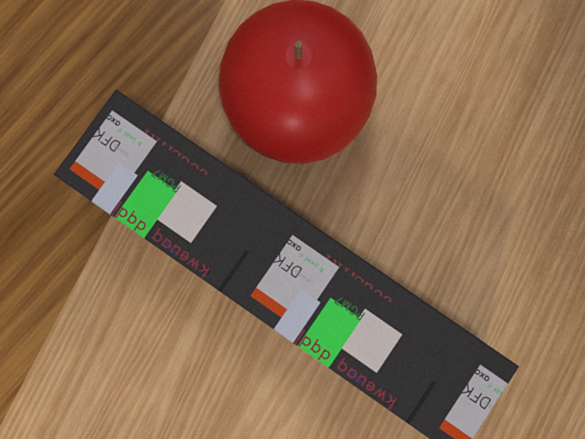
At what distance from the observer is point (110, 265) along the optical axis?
9.67 inches

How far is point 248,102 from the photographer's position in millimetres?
196

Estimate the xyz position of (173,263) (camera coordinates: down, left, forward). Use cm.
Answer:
(2.2, 5.8, 24.6)

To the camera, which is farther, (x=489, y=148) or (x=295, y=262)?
(x=489, y=148)

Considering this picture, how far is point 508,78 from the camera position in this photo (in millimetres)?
252

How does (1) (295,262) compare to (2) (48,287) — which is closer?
(1) (295,262)

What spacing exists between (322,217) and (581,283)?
5.12 inches

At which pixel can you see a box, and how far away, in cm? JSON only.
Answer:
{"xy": [287, 271], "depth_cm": 20.7}

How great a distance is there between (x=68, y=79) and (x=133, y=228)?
99 millimetres

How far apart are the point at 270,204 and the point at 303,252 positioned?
2.4 centimetres

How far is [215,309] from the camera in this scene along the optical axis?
24.4cm

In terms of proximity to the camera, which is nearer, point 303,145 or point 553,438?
point 303,145

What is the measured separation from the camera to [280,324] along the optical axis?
0.205 metres

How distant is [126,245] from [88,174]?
0.048 m

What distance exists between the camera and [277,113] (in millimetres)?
193

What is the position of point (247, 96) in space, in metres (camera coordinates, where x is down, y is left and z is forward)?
(-0.048, 0.017, 0.195)

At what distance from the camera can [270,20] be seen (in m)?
0.194

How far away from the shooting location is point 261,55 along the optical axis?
190 mm
